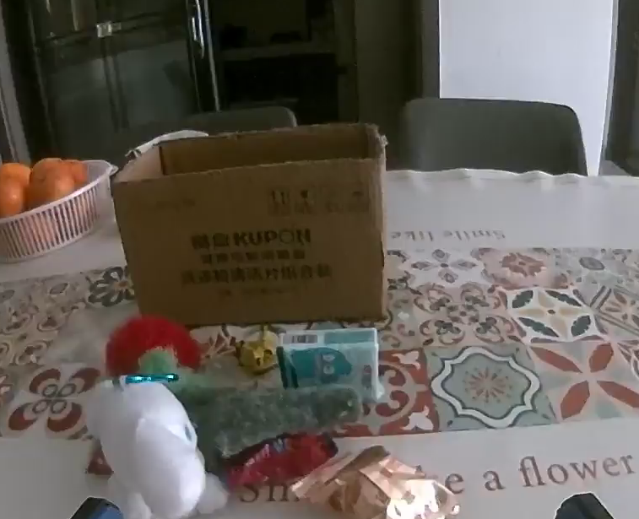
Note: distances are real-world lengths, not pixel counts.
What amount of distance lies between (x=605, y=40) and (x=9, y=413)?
1.869 metres

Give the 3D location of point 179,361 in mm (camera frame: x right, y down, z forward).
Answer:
(-105, 74, 374)

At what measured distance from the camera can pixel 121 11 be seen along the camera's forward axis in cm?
159.2

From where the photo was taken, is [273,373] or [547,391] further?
[273,373]

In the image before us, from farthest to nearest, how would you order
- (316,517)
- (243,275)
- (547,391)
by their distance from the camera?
(243,275) → (547,391) → (316,517)

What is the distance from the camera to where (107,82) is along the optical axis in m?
1.711

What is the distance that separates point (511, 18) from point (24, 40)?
1.696 m

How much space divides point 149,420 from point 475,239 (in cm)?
47.9

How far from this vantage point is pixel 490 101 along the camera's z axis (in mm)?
928

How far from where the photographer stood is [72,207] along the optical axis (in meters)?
0.705

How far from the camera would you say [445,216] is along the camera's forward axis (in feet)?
2.271

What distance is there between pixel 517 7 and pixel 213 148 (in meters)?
1.356

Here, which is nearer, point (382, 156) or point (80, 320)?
point (382, 156)

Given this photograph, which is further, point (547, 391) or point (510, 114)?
point (510, 114)

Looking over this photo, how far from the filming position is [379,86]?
1.825 metres

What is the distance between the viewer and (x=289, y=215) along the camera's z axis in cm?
43.0

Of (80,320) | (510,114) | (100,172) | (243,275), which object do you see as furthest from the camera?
(510,114)

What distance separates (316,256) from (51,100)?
1.748m

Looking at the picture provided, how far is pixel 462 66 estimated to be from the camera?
5.086ft

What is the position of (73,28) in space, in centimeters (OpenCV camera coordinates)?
(-88.3, -87.5, 161.3)

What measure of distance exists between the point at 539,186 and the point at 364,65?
1.173m

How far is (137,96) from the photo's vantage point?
1736mm

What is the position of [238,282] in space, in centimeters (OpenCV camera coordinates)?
(-7.2, 2.0, 46.2)
